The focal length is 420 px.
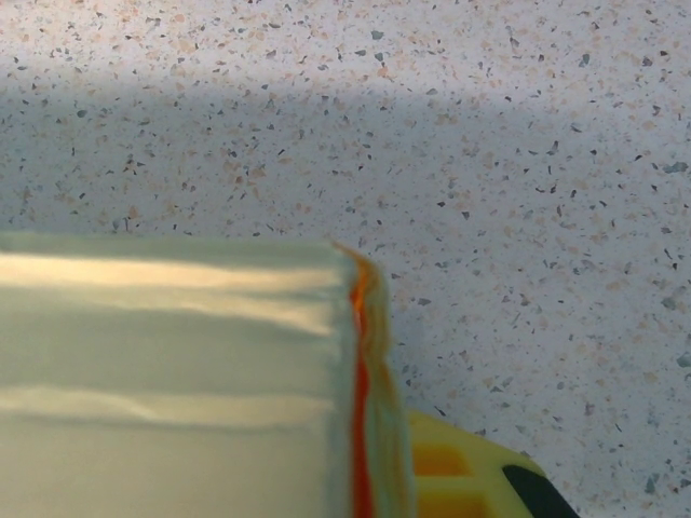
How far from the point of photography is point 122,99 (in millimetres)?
151

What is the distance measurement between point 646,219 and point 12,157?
216 millimetres

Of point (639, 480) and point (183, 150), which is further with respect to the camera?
point (183, 150)

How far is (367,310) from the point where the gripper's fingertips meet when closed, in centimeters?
4.5

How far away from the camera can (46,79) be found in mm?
155

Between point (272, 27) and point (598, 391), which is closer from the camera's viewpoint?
point (598, 391)

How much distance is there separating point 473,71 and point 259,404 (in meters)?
0.130

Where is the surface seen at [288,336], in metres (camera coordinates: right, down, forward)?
(-0.018, 0.023, 0.132)

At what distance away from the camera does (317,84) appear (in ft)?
0.484

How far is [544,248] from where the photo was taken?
132 mm

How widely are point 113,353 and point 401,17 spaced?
0.151 meters

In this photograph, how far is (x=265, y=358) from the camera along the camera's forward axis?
13.0cm

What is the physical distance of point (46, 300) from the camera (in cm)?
13.9

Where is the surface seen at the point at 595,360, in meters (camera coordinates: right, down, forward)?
(0.074, 0.029, 0.125)

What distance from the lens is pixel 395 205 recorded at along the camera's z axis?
0.451 ft

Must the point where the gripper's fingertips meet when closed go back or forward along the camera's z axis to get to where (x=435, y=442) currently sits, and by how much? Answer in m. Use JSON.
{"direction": "back", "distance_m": 0.023}

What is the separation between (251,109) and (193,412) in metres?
0.102

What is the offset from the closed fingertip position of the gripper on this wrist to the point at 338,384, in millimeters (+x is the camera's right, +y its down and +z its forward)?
(-4, 1, 32)

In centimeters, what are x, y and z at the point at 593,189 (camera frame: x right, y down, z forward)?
(7.9, -2.4, 13.4)

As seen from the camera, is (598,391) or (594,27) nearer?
(598,391)

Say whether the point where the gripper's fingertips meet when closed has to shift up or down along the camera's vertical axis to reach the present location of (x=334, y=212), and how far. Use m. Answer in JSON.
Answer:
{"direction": "up", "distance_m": 0.051}

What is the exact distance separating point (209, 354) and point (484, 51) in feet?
0.451

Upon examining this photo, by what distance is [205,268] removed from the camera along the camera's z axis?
139 millimetres

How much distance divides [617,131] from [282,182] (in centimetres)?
11.2

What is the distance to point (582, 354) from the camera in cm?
12.5
